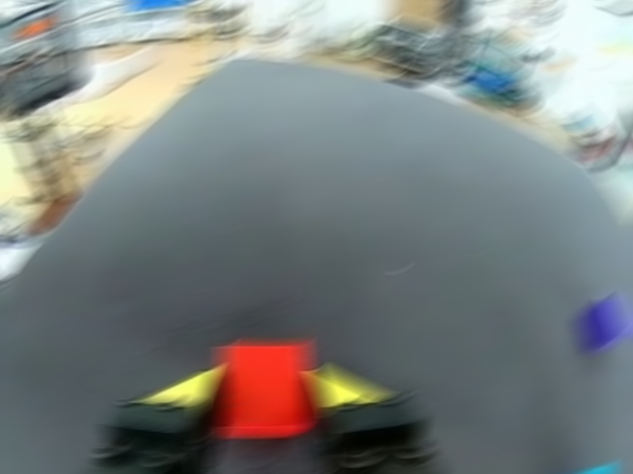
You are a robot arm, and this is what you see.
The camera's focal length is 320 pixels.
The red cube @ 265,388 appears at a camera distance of 9.7 centimetres.
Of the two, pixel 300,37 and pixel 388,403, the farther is pixel 300,37.
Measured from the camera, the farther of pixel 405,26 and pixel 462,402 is pixel 405,26.
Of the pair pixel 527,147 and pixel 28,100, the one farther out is pixel 28,100.
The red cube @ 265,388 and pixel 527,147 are 44.8 centimetres apart.
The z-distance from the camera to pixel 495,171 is 28.8 centimetres.
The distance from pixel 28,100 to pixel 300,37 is 204.2 centimetres.
